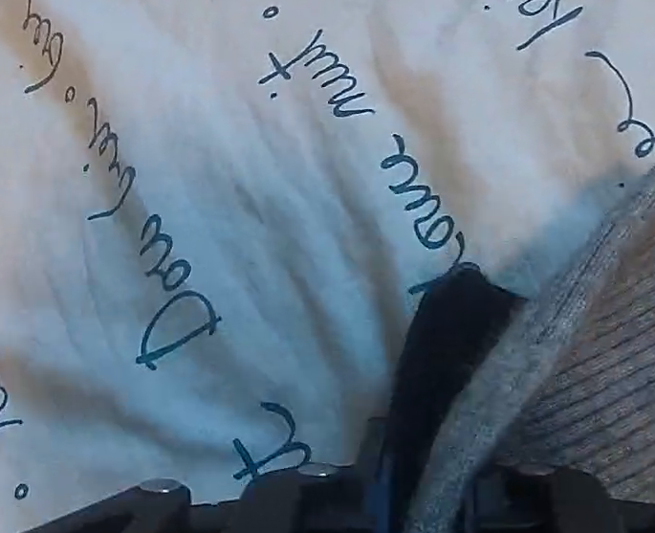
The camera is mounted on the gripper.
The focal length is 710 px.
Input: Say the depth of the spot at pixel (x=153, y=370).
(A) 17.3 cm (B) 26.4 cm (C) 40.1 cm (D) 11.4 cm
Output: A
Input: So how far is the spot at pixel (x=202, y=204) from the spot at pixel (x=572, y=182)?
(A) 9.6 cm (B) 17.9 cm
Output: A
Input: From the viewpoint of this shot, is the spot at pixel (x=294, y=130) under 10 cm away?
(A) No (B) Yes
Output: A
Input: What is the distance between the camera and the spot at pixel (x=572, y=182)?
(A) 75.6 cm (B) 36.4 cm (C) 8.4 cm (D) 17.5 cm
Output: D
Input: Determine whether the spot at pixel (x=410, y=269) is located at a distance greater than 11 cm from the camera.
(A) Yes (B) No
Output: A
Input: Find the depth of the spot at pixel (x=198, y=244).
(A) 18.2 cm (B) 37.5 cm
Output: A
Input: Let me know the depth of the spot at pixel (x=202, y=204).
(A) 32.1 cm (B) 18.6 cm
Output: B
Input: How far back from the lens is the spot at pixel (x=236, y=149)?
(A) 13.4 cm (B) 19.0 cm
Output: B
